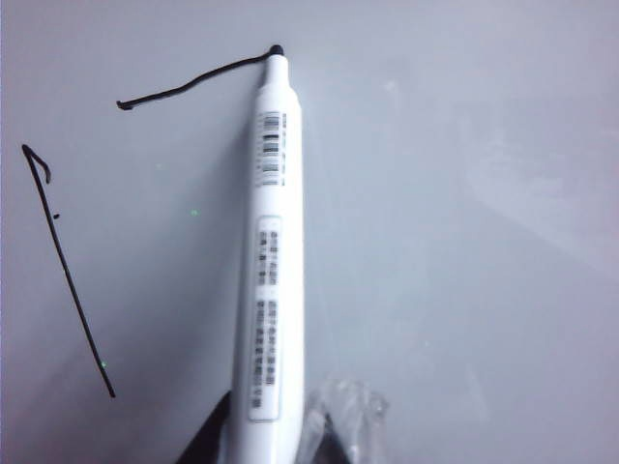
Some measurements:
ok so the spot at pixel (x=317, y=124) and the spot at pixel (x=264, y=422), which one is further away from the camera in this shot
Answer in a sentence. My answer is the spot at pixel (x=317, y=124).
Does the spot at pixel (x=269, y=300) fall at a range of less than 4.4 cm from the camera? Nope.
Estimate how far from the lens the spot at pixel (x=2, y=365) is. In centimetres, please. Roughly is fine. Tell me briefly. Maybe 16 cm.
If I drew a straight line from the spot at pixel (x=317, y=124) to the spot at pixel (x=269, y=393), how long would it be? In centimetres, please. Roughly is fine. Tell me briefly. 10 cm or so.
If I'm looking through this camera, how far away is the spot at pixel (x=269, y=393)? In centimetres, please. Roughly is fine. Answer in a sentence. It's 9 cm away.
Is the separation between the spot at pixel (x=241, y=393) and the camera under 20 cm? Yep.
